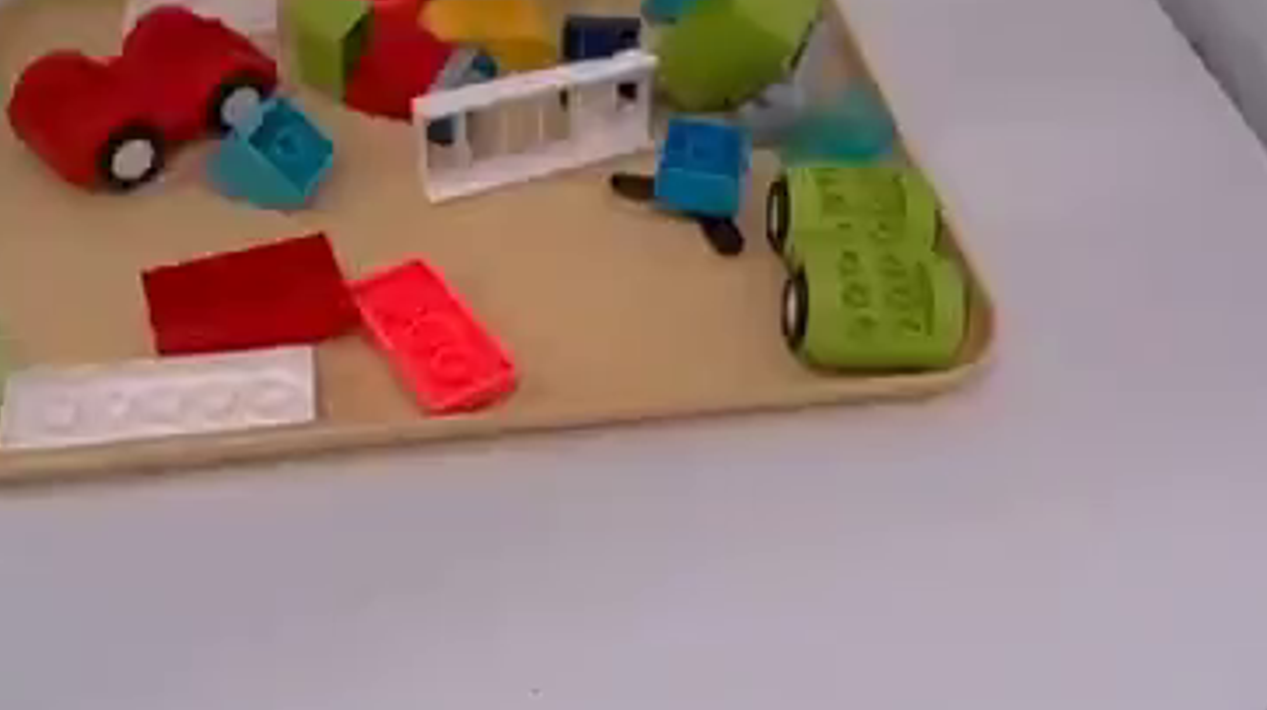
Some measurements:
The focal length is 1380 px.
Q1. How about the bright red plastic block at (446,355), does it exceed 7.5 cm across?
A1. No

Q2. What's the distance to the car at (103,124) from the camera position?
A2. 50.7 cm

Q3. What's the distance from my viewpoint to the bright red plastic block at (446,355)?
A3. 45.7 cm

